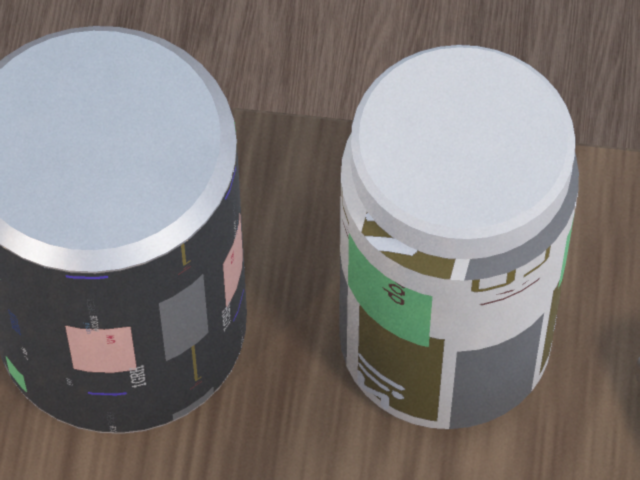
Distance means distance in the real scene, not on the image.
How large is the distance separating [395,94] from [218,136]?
0.05 m

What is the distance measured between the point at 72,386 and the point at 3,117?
8.8cm

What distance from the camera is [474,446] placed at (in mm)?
768

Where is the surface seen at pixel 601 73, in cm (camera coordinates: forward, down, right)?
(160.0, -10.0, 17.0)

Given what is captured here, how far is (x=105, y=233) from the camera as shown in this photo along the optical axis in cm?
67.7

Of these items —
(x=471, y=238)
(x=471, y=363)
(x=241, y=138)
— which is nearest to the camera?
(x=471, y=238)

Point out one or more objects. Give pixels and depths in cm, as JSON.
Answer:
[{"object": "can", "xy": [117, 229], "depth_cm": 67.7}]

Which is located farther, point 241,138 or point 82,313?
point 241,138

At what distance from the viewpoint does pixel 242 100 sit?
159.2 cm

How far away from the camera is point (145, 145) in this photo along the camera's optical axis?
689mm

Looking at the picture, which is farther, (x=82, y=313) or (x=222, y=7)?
(x=222, y=7)

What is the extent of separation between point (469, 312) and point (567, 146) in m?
0.05

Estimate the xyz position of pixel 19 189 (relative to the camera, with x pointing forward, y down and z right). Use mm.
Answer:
(683, -13, -77)

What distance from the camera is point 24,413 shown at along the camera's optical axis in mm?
774

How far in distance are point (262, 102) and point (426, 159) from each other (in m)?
0.92

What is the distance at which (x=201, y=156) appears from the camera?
0.69 meters

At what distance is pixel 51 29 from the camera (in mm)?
1616

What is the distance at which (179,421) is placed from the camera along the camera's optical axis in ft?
2.53
